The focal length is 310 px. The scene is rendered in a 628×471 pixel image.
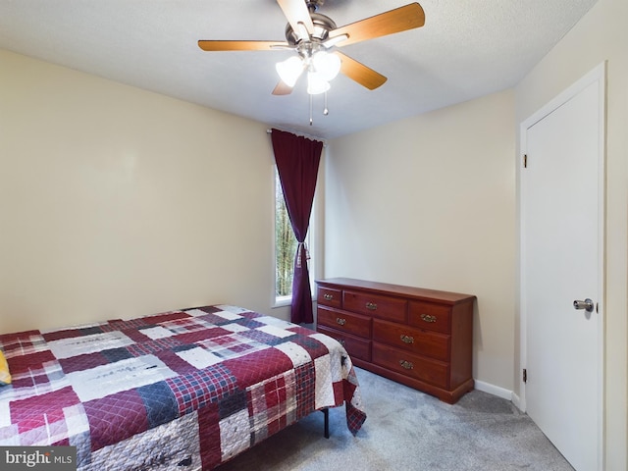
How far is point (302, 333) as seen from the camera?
85.7 inches

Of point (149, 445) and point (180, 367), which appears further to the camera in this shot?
point (180, 367)

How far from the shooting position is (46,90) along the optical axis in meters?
2.23

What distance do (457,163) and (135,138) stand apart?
2834mm

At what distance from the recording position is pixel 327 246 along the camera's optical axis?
4.09 meters

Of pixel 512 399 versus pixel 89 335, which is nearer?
pixel 89 335

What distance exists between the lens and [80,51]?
2.09 metres

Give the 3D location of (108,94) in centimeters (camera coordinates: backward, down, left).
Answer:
(-248, -112, 163)

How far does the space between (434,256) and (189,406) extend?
2.46 m

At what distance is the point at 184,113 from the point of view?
2.88 meters

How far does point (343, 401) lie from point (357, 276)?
1820 millimetres

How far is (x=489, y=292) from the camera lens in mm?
2686

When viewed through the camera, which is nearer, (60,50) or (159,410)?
(159,410)

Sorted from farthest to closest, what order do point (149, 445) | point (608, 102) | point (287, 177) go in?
point (287, 177), point (608, 102), point (149, 445)

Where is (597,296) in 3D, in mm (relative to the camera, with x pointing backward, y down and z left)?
(-1617, 317, -1462)

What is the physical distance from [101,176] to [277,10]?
1830mm

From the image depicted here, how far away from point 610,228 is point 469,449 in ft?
4.94

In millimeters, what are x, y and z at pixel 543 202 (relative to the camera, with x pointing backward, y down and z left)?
(-2135, -224, -1562)

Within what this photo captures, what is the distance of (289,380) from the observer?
1.74 m

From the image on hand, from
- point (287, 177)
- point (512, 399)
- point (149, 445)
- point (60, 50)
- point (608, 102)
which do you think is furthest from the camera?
point (287, 177)

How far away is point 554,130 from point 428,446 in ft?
7.12

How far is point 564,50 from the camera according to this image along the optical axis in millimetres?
1889

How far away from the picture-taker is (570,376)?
71.5 inches
